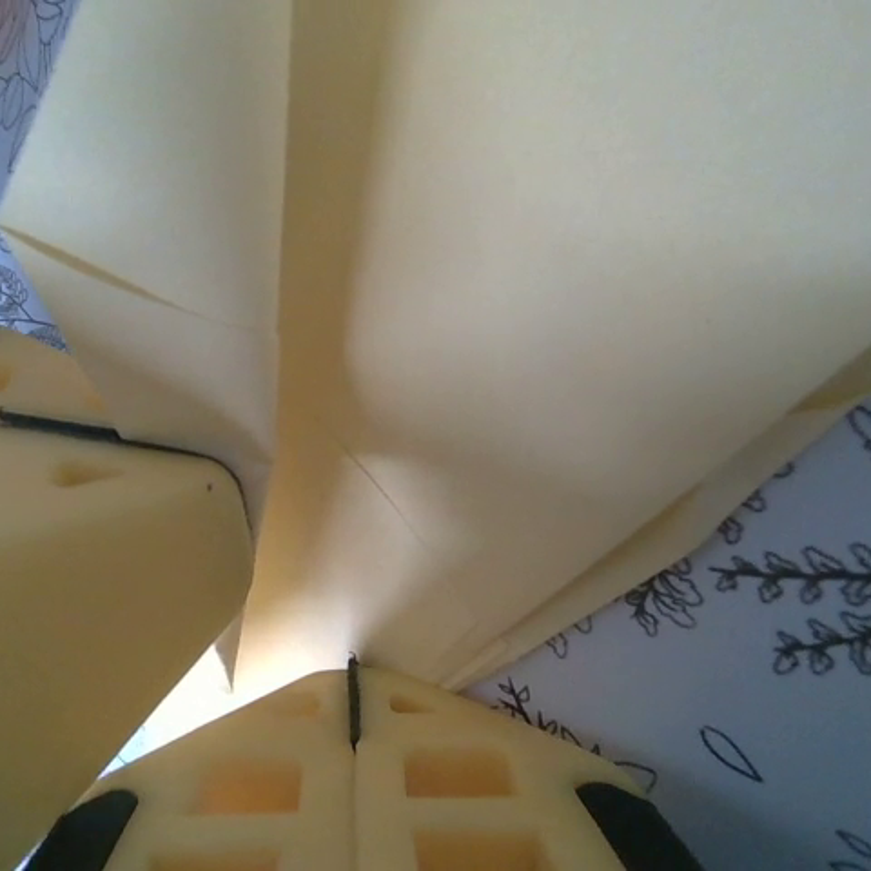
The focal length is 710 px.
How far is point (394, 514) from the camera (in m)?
0.08
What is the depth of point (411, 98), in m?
0.07
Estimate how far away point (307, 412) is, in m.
0.08
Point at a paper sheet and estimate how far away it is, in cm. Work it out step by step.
Location: (588, 234)
Edge pixels: (75, 346), (870, 346)
Span in pixels = 870 - 75 = 795 px
Real span: about 6.1 cm
Depth = focal length * real span / span in pixels = 710 * 6.1 / 795 = 5.4 cm
